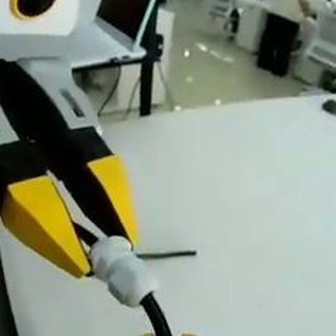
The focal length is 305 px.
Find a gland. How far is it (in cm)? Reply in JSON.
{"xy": [120, 267], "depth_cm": 11.4}
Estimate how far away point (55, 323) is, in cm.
30.5
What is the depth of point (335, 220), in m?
0.465
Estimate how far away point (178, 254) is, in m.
0.392
